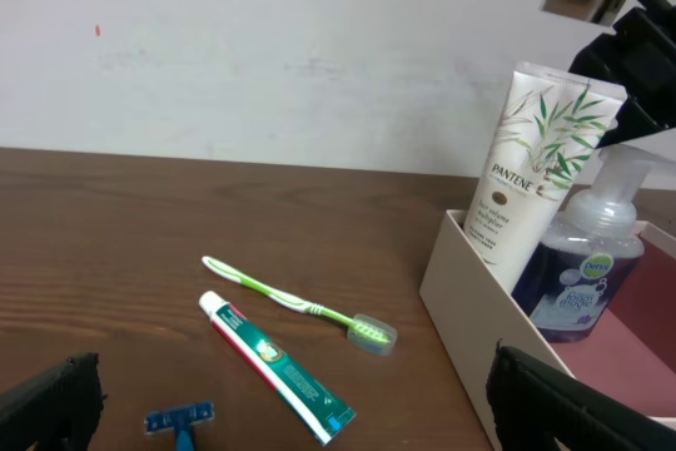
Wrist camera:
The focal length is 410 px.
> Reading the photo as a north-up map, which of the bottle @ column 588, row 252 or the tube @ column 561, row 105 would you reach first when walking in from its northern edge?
the tube
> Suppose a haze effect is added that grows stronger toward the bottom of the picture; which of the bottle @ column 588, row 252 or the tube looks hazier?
the bottle
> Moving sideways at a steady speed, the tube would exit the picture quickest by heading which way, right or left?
right
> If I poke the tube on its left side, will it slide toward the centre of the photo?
no
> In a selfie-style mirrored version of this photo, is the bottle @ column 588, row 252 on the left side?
yes
